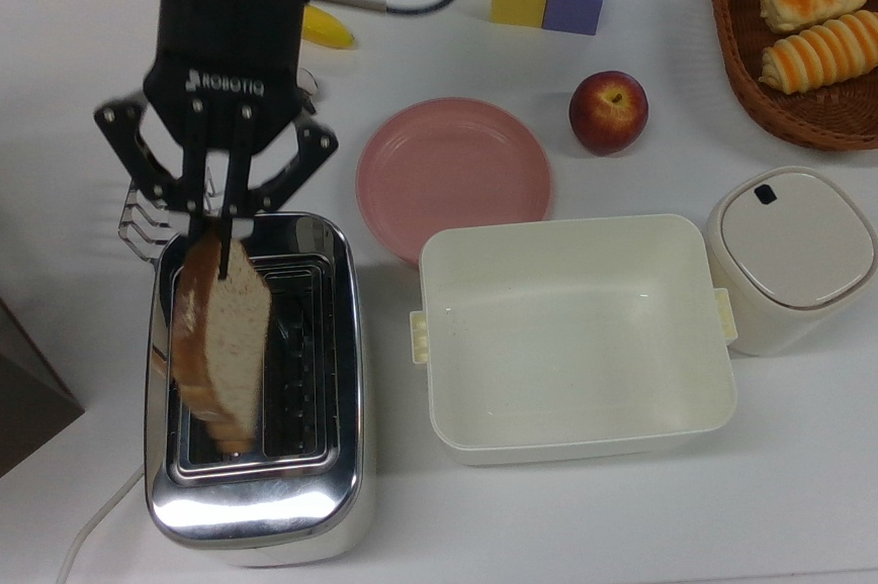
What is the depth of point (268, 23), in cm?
46.6
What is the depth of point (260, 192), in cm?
51.8
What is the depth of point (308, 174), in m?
0.51
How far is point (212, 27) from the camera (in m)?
0.46
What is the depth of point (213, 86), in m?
0.49
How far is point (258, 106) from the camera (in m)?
0.49
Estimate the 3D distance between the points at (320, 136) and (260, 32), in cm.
6.8
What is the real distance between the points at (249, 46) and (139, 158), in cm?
8.9
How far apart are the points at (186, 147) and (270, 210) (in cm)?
5.7
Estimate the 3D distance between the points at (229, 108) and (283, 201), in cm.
5.9
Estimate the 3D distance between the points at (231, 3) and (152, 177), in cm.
10.7
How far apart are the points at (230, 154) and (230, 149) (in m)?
0.01
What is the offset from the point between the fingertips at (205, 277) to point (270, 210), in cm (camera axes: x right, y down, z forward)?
4.0, -3.8, -1.4
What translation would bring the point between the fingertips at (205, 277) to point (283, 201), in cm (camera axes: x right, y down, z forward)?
4.8, -4.4, -1.3
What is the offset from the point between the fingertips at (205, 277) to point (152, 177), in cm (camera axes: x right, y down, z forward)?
-2.0, -5.6, -3.1
